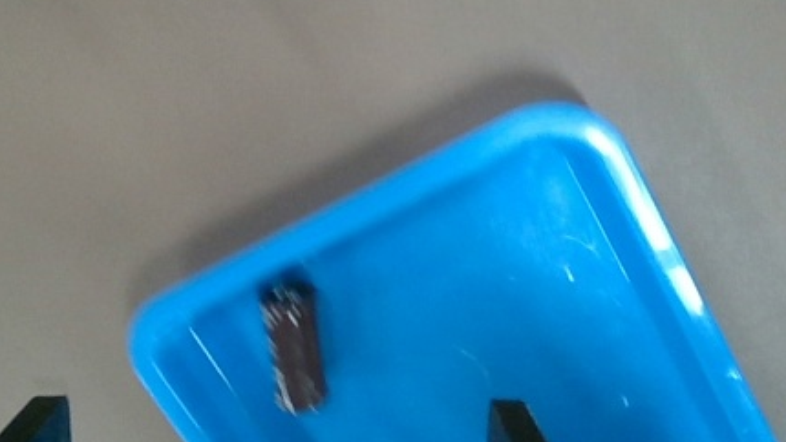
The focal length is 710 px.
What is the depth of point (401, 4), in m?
0.323
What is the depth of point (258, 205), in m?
0.361
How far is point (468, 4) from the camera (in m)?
0.319
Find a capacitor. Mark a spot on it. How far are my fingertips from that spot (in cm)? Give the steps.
Where the fingertips would meet: at (279, 438), depth ≈ 16.4 cm
Capacitor: at (297, 347), depth ≈ 35.0 cm
Ahead = object depth − fingertip depth = 35.0 − 16.4 = 18.6 cm
Right of the fingertips ≈ -0.3 cm
Down from the fingertips ≈ 2.6 cm
Distance = √(ahead² + right² + down²) = √(18.6² + (-0.3)² + 2.6²) = 18.8 cm
